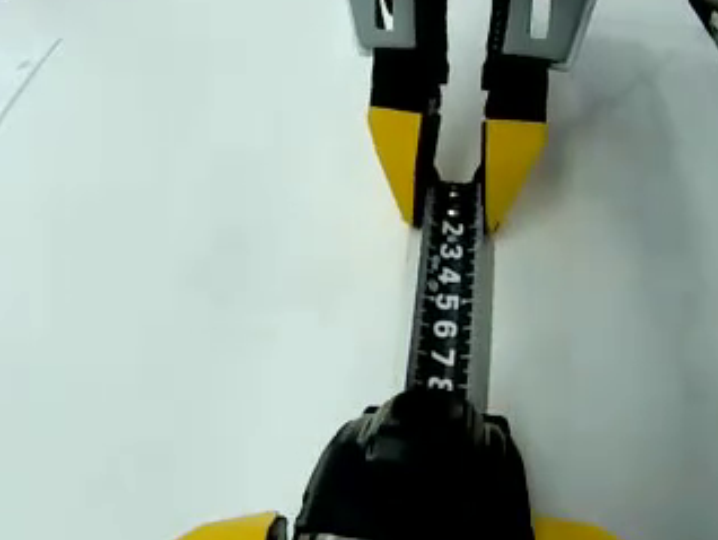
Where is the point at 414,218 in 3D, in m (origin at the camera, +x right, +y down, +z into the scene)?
(0.022, -0.021, 0.189)

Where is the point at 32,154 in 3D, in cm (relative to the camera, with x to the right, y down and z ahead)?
(-24.3, -8.7, 28.6)

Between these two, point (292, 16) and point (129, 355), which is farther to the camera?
point (292, 16)

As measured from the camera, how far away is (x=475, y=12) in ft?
0.876

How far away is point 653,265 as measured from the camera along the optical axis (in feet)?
0.539

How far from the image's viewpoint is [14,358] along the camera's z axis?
0.656ft

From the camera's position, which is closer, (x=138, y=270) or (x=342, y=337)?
(x=342, y=337)

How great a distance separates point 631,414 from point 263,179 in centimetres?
18.5

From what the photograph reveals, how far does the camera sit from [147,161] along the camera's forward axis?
0.246m

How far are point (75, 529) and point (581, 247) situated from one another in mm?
239

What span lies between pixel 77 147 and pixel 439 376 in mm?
273

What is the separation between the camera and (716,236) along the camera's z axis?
0.165m

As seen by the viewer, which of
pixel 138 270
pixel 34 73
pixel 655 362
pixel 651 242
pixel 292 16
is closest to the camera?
pixel 655 362

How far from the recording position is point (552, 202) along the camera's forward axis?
0.187m

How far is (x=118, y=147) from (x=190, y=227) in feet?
0.326

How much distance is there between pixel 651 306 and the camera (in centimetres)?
15.7

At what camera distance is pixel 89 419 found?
17.6cm

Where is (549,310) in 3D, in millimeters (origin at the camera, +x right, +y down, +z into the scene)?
(69, 14, 164)

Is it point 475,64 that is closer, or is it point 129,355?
point 129,355

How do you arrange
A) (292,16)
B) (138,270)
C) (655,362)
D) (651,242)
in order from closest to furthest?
(655,362) < (651,242) < (138,270) < (292,16)

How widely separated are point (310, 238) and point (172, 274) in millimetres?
65

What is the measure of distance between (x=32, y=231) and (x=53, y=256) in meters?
0.037

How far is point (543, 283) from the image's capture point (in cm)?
17.0
